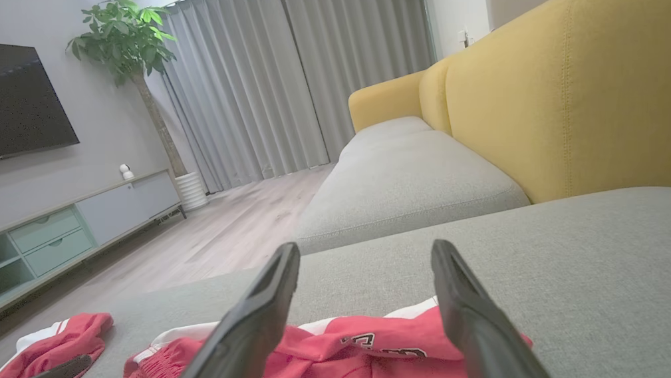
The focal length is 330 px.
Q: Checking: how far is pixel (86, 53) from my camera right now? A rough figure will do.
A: approx. 3.0 m
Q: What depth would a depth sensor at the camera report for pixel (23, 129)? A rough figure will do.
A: approx. 2.3 m
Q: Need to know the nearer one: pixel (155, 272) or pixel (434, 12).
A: pixel (155, 272)
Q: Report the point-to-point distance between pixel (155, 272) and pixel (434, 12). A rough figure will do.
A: approx. 3.0 m
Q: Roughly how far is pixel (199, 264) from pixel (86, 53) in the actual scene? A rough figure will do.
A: approx. 2.4 m
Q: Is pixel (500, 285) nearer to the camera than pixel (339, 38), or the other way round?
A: pixel (500, 285)
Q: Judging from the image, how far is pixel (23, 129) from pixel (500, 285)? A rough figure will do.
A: approx. 3.0 m
